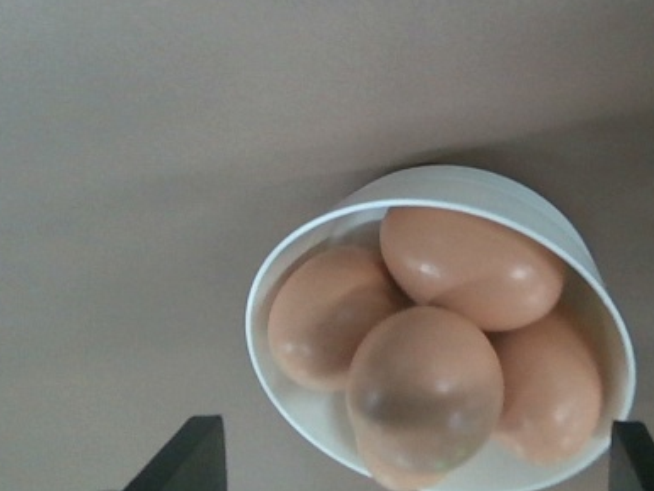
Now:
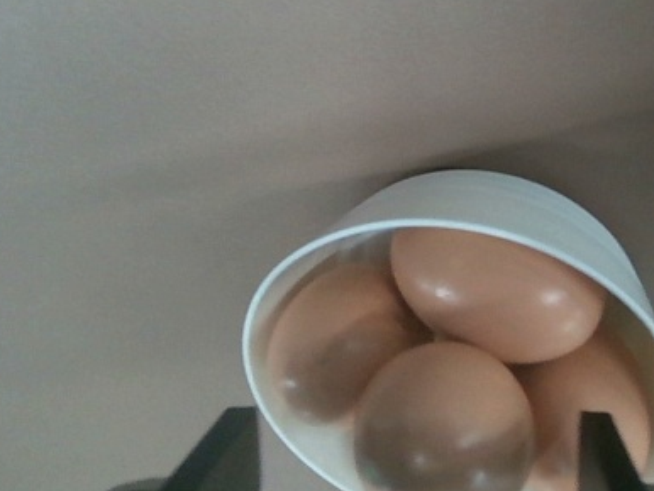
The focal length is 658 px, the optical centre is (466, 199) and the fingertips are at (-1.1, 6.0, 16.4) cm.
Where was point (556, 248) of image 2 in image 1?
[525, 226]
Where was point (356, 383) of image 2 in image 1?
[347, 346]
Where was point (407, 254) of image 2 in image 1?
[394, 232]
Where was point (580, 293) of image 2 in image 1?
[544, 268]
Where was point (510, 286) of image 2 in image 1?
[484, 261]
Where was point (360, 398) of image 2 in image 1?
[350, 360]
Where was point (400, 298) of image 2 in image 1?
[387, 273]
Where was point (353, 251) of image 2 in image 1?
[344, 237]
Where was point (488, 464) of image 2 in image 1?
[463, 411]
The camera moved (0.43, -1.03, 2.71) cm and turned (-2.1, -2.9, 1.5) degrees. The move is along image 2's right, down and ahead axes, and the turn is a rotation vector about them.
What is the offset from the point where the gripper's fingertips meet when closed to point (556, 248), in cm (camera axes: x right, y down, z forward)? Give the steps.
In image 1: (525, 226)
Lens distortion: small
Without the rotation = (525, 226) rotated by (2.1, 2.9, -1.5) degrees = (559, 200)
Shift in y = 200 - 248 = -48 px
Pixels from centre = 200 - 199 = 1 px
Depth = (focal length * move down - pixels from centre * move ahead) / shift = (658 * (-1.03) - 1 * 2.71) / (-48) = (-677.74 - 2.71) / (-48) = -680.45 / (-48) = 14.2 cm
Right of the camera = (x - centre x) * depth / focal length = (556 - 466) * 14.2 / 658 = 1.9 cm
Down from the camera = (y - centre y) * depth / focal length = (248 - 199) * 14.2 / 658 = 1.1 cm
Offset = (right, down, depth) - fingertips = (1.9, 1.1, 14.2) - (-1.1, 6.0, 16.4) = (3.0, -4.9, -2.2) cm
Between the fingers? no
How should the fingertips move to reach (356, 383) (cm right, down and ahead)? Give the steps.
In image 1: (347, 346)
Lens distortion: small
Without the rotation = (347, 346) rotated by (2.1, 2.9, -1.5) degrees = (385, 322)
Shift in y = 322 - 383 = -61 px
Pixels from centre = 322 - 199 = 123 px
Depth = (focal length * move down - pixels from centre * move ahead) / shift = (658 * (-1.03) - 123 * 2.71) / (-61) = (-677.74 - 333.33) / (-61) = -1011.07 / (-61) = 16.6 cm
Right of the camera = (x - centre x) * depth / focal length = (356 - 466) * 16.6 / 658 = -2.8 cm
Down from the camera = (y - centre y) * depth / focal length = (383 - 199) * 16.6 / 658 = 4.6 cm
Offset = (right, down, depth) - fingertips = (-2.8, 4.6, 16.6) - (-1.1, 6.0, 16.4) = (-1.7, -1.4, 0.2) cm
Between the fingers? maybe
